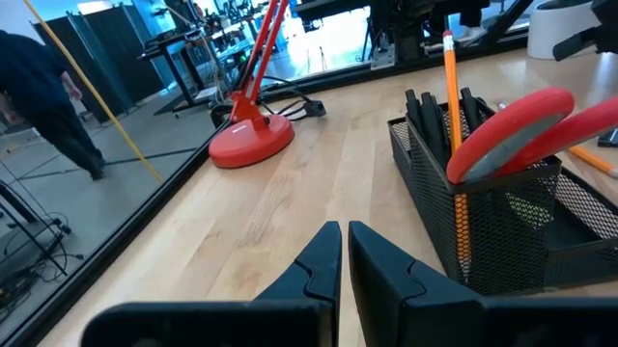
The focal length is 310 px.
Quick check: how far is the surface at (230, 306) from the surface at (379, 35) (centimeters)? Roughly 75 centimeters.
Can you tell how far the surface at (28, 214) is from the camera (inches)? The depth is 91 inches.
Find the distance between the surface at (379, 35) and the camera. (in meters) 0.69 meters.
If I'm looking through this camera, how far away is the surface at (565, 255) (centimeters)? Its depth is about 19 centimeters.
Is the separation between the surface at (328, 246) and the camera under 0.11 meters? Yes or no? Yes.
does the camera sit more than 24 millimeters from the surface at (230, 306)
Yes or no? Yes.
